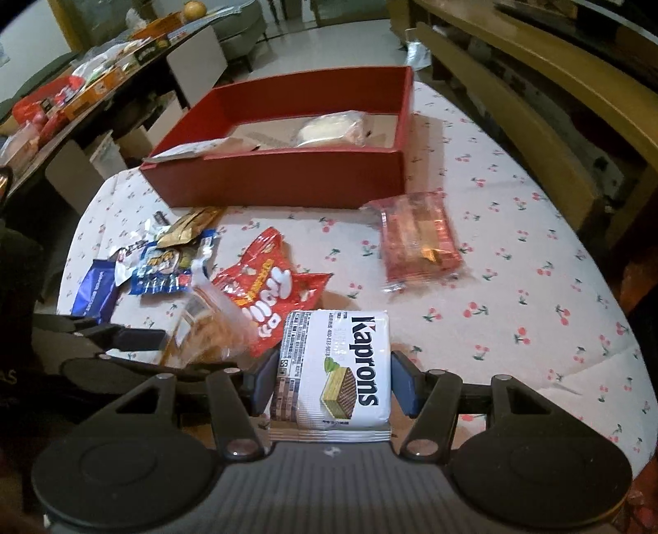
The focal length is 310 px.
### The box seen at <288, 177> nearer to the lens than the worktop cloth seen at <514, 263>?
No

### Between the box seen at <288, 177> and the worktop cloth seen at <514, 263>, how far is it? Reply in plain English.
From the worktop cloth seen at <514, 263> to the box seen at <288, 177> it is 8.3in.

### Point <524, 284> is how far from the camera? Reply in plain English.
Relative to the camera, point <524, 284> sits at a depth of 8.4in.

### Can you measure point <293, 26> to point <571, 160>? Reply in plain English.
The distance separating point <293, 26> and point <571, 160> is roughly 117.4in.

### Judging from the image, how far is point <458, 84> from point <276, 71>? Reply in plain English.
Taking depth into account, point <458, 84> and point <276, 71> are 43.0in apart.

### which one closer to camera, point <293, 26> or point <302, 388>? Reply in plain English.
Comparing point <293, 26> and point <302, 388>, the smaller distance from the camera belongs to point <302, 388>.

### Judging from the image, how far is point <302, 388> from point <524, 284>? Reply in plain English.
Between point <302, 388> and point <524, 284>, the distance is 7.6in.

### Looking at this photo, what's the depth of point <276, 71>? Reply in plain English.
The z-distance from the camera to point <276, 71> is 51.3in.

